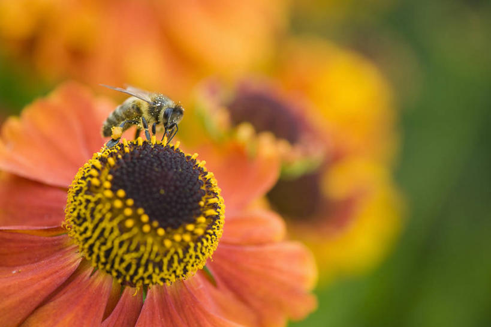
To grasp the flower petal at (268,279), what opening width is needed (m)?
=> 0.011
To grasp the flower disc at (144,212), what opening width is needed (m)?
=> 0.020
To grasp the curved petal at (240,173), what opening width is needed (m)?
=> 0.010
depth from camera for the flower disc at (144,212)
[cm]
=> 11.6
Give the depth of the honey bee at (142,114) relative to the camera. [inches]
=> 5.3
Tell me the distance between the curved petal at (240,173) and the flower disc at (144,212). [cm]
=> 3.5
